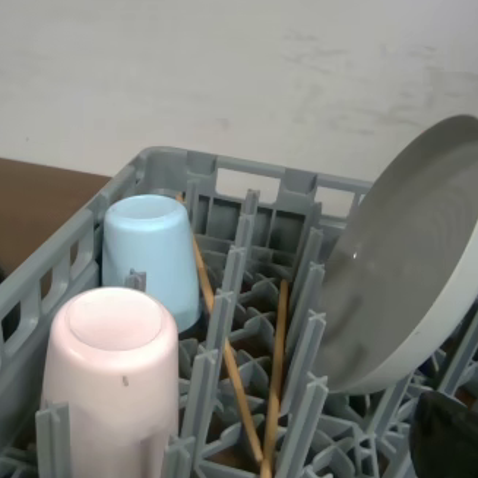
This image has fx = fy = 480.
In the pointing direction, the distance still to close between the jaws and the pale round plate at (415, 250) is 18.9 centimeters.
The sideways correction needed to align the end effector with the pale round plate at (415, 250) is 14.1 centimeters right.
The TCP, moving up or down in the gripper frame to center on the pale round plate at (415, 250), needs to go 5.4 centimeters down.
